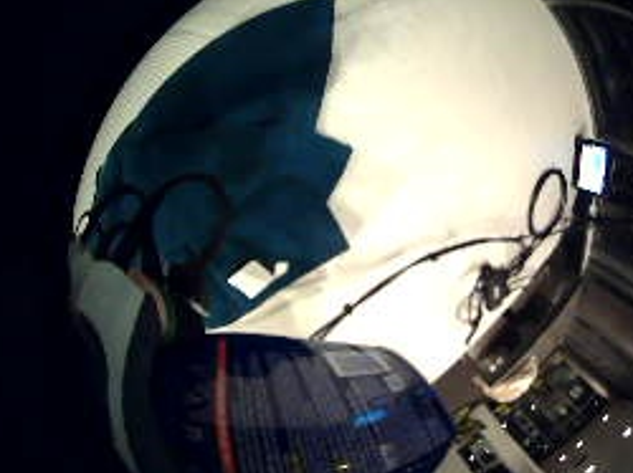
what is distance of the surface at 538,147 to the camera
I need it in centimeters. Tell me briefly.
The depth is 17.2 cm.

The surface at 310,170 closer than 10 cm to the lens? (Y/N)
N

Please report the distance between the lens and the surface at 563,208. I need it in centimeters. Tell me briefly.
The camera is 20.8 cm from the surface at 563,208.

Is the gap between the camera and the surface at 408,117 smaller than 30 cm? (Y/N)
Y

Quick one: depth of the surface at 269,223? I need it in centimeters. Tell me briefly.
That's 19.5 cm.

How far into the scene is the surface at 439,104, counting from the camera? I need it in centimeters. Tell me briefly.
The surface at 439,104 sits about 16.6 cm away.

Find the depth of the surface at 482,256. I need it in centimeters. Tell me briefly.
It's about 24.0 cm away.

